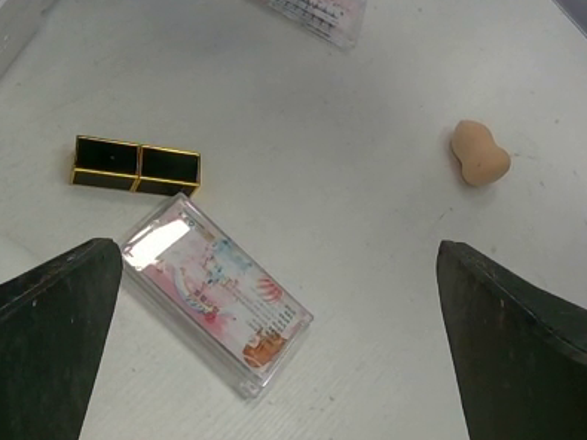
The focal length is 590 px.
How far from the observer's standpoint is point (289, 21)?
46.4 centimetres

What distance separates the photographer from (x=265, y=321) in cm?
35.5

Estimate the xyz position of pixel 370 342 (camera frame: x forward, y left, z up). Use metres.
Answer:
(0.396, -0.052, -0.082)

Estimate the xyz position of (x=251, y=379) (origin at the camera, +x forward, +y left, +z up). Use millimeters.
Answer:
(347, 24, -93)

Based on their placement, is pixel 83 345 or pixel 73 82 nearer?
pixel 83 345

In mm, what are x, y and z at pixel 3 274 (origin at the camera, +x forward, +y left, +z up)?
(299, 148, -27)

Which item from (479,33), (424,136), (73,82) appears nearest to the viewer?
(73,82)

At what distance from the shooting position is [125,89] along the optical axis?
1.258 feet

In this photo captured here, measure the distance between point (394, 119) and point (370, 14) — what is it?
0.350ft

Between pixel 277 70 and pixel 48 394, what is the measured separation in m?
0.362

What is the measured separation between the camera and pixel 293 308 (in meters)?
0.366

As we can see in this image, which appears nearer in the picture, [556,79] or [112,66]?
[112,66]

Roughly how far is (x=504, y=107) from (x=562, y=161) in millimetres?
76

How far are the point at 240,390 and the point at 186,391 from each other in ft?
0.104

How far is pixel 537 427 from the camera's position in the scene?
0.088 metres

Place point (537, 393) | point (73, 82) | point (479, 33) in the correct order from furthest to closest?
1. point (479, 33)
2. point (73, 82)
3. point (537, 393)

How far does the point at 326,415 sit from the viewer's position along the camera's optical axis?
1.198 ft

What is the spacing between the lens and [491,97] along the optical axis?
536 millimetres

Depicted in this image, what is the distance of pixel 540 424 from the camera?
0.088 m

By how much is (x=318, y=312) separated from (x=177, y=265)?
0.331 ft

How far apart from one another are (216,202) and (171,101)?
0.077 metres

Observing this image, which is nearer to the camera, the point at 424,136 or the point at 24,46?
the point at 24,46

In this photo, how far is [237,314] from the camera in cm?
34.9
